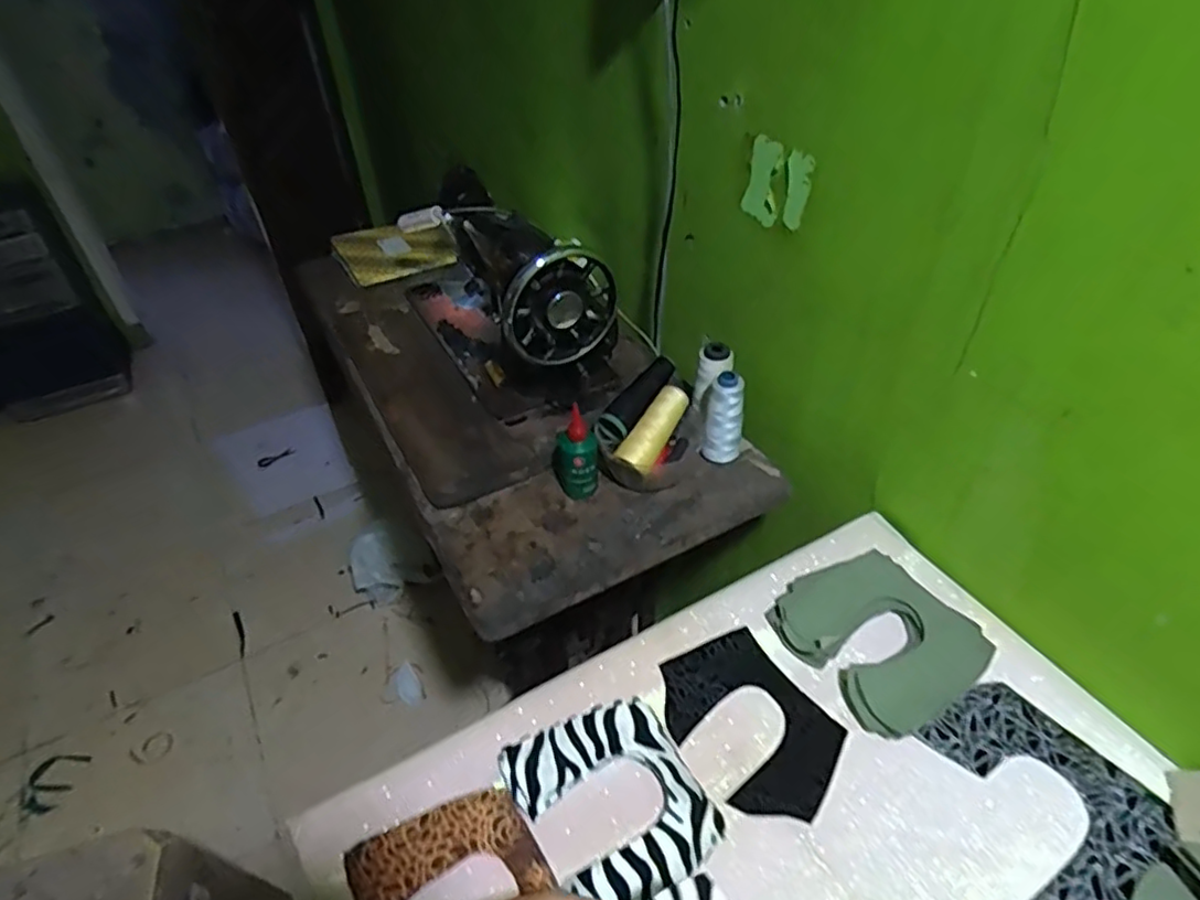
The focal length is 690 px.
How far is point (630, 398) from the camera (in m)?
0.785
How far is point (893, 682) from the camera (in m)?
0.610
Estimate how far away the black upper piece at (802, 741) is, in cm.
58.7
